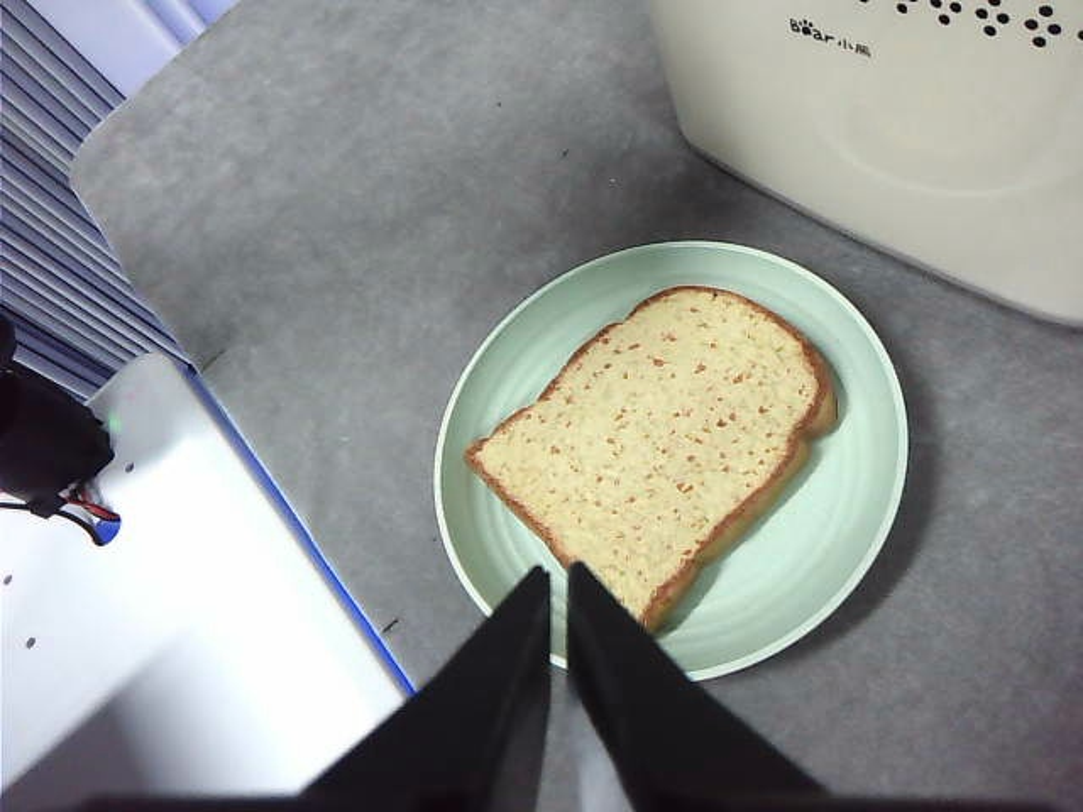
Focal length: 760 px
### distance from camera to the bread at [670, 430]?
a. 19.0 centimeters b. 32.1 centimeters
b

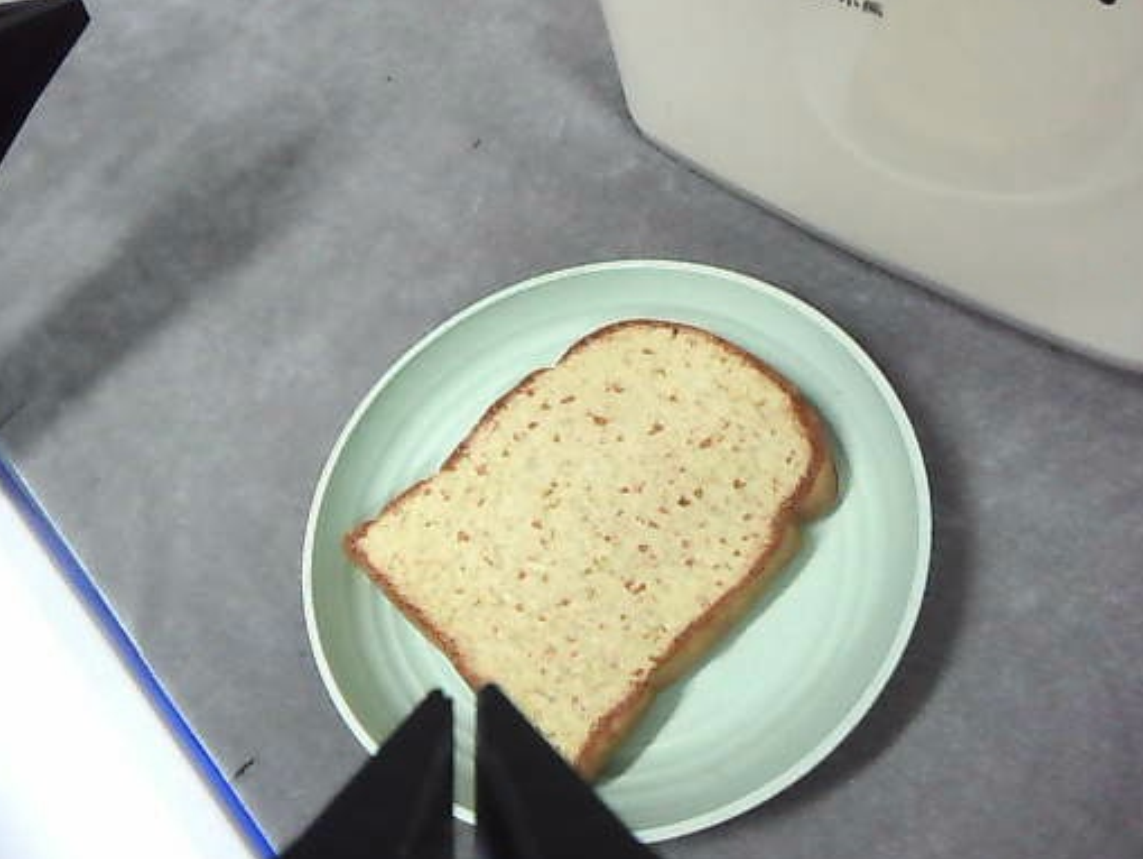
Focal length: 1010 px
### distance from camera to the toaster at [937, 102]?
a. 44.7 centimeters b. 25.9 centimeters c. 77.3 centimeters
b

